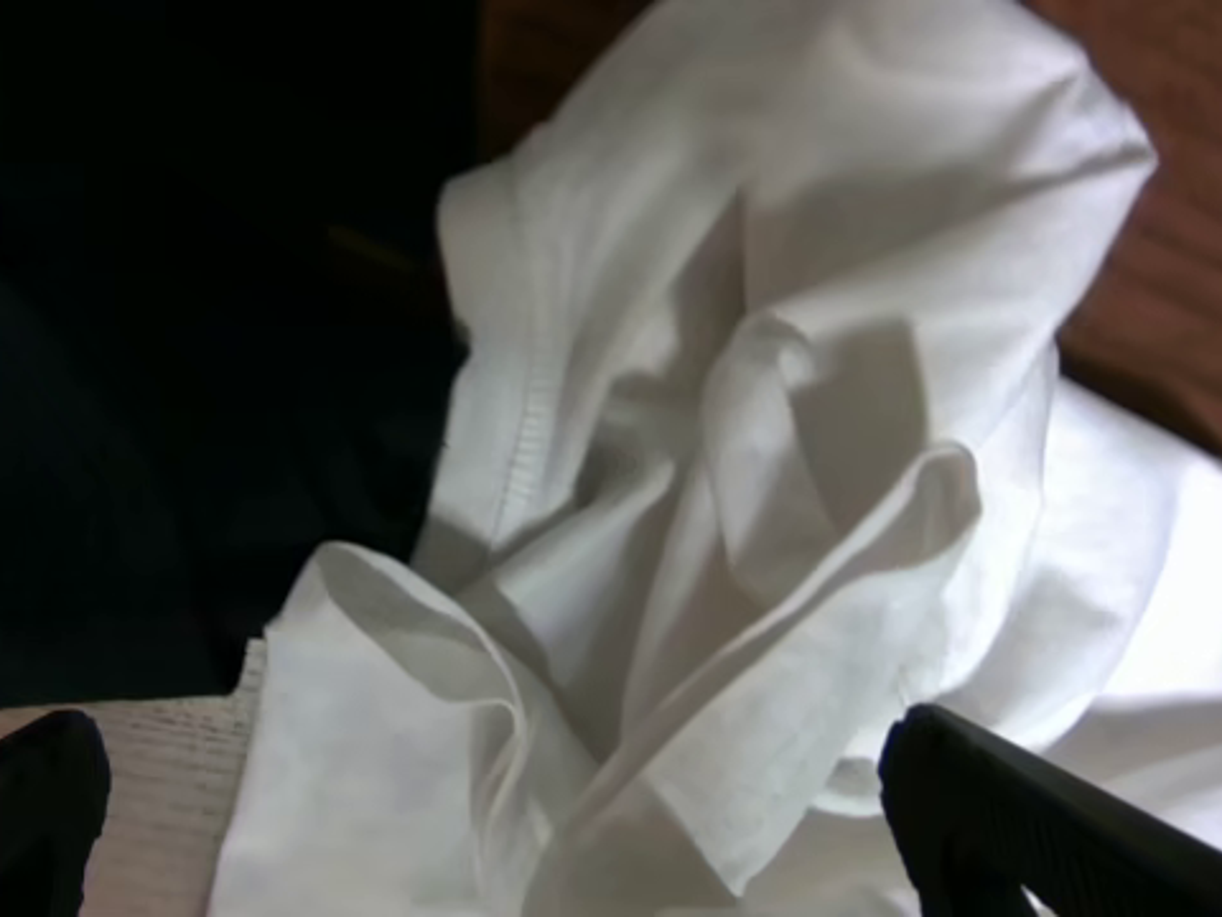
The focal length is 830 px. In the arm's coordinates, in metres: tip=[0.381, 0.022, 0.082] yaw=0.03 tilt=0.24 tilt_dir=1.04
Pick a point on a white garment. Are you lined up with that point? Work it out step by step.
White garment: at (800, 520)
Where the gripper would land: (444, 527)
Error right in the image ≈ 0.062 m
Error up in the image ≈ 0.009 m
Image right, in the arm's axes = (cos(yaw), sin(yaw)) = (cos(0.03), sin(0.03)) = (1.000, 0.030)
Image up, in the arm's axes = (-sin(yaw), cos(yaw)) = (-0.030, 1.000)
Move = error right * image right + error up * image up = 0.062 * (1.000, 0.030) + 0.009 * (-0.030, 1.000) = (0.062, 0.011) m
Target = tip + move = (0.381, 0.022) + (0.062, 0.011) = (0.443, 0.033) m
Distance to move = sqrt(0.062^2 + 0.011^2) = 0.063 m
Lined up (within 0.02 m)? 0.063 >= 0.02, so no
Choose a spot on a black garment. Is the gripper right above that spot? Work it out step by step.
Black garment: at (47, 393)
Where the gripper would land: (444, 527)
Error right in the image ≈ -0.067 m
Error up in the image ≈ 0.032 m
Image right, in the arm's axes = (cos(yaw), sin(yaw)) = (cos(0.03), sin(0.03)) = (1.000, 0.030)
Image up, in the arm's axes = (-sin(yaw), cos(yaw)) = (-0.030, 1.000)
Move = error right * image right + error up * image up = -0.067 * (1.000, 0.030) + 0.032 * (-0.030, 1.000) = (-0.068, 0.030) m
Target = tip + move = (0.381, 0.022) + (-0.068, 0.030) = (0.313, 0.052) m
Distance to move = sqrt((-0.068)^2 + 0.030^2) = 0.074 m
Lined up (within 0.02 m)? 0.074 >= 0.02, so no
